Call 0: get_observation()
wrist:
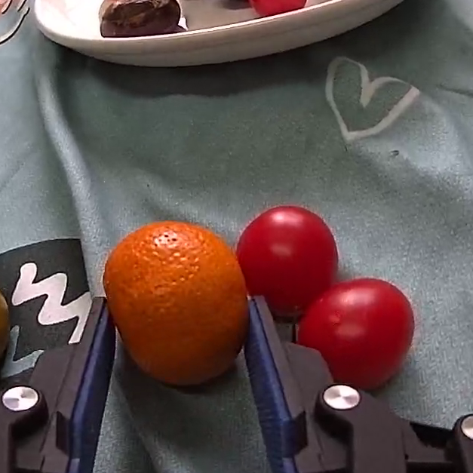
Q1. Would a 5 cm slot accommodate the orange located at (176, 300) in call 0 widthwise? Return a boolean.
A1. true

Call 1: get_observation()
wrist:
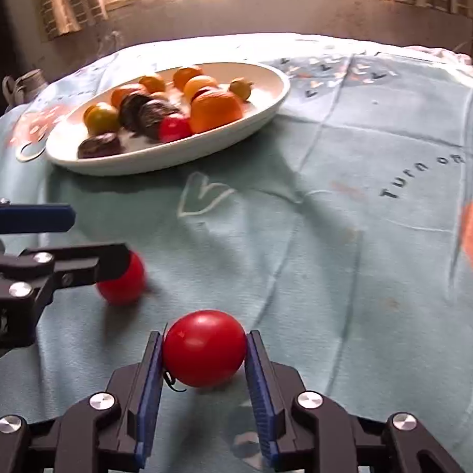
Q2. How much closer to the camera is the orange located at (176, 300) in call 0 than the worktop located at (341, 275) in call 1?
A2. 4.7 cm

